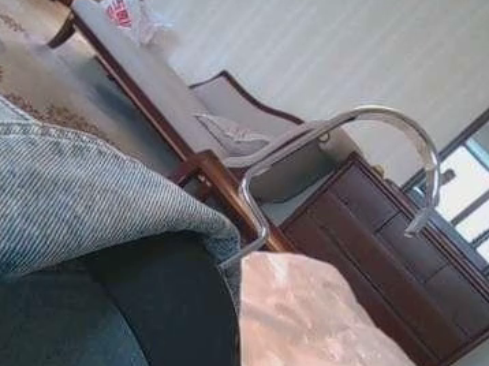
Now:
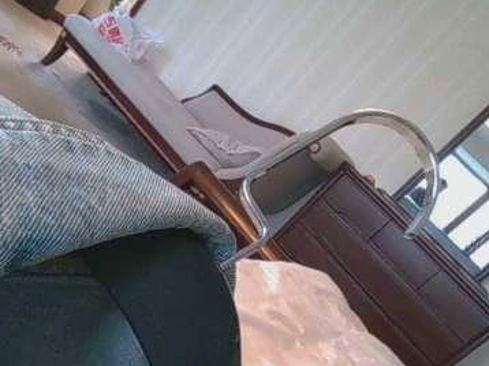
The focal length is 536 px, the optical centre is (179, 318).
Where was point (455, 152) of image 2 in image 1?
[466, 144]
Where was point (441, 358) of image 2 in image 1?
[446, 352]
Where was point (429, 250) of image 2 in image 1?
[436, 242]
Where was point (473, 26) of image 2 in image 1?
[488, 14]
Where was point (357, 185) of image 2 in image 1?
[365, 175]
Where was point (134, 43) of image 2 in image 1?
[142, 26]
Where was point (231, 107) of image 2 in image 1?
[240, 93]
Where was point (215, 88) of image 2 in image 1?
[224, 73]
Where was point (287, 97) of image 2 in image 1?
[297, 85]
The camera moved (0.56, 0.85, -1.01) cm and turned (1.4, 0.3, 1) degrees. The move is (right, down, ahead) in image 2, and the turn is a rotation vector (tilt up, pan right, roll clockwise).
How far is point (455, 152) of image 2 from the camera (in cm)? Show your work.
Same point in image 1: (466, 144)
Lens distortion: small
With the camera's turn undone = (466, 144) rotated by (-1.4, -0.3, -1) degrees = (457, 154)
Shift in x = 457 − 455 = 2 px, too small to triangulate
Estimated depth ≈ 292.8 cm
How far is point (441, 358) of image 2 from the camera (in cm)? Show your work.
Same point in image 1: (446, 352)
Lens distortion: small
With the camera's turn undone = (446, 352) rotated by (-1.4, -0.3, -1) degrees = (444, 360)
Shift in x = 444 − 441 = 3 px, too small to triangulate
Estimated depth ≈ 263.7 cm
